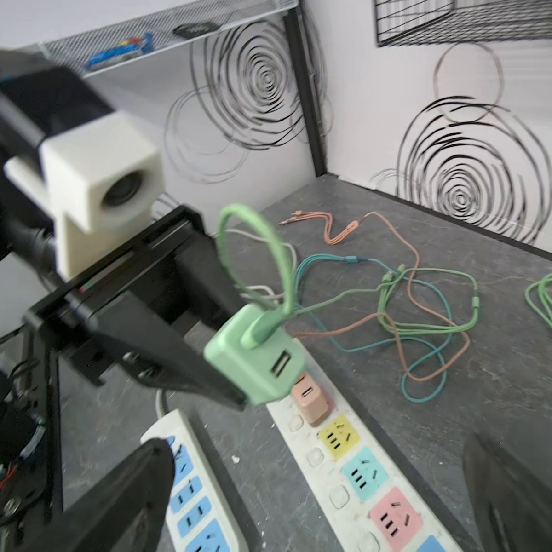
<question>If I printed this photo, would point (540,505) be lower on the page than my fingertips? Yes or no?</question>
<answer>Yes.</answer>
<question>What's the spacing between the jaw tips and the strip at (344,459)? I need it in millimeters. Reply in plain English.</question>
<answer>Straight-line range from the fingertips to the strip at (344,459): 253 millimeters.</answer>
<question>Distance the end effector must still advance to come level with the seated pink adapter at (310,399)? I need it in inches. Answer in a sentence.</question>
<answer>Looking down the gripper's axis, the fingertips are behind the seated pink adapter at (310,399) by 6.6 inches.</answer>
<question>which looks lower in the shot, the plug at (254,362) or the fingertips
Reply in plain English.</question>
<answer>In the shot, the fingertips appear lower than the plug at (254,362).</answer>
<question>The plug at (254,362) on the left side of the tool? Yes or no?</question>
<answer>Yes.</answer>
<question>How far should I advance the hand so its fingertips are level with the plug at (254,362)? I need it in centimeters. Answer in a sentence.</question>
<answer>Along the tool axis, the plug at (254,362) sits beyond the tool tip by 4.3 centimeters.</answer>
